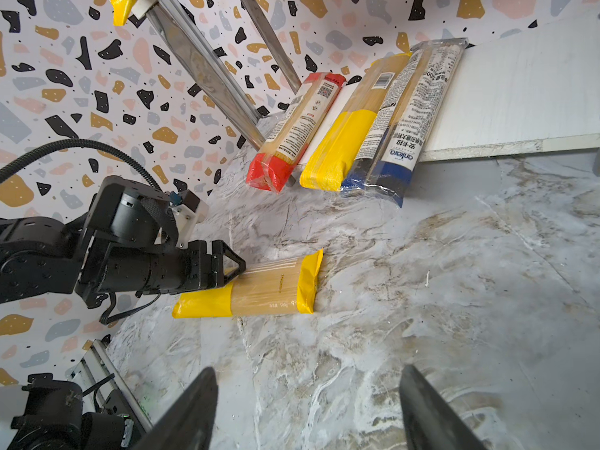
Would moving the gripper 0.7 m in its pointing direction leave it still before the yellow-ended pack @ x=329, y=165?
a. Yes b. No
b
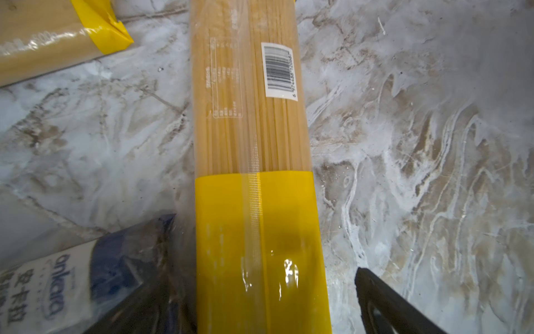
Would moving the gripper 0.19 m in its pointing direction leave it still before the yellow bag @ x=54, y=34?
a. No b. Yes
a
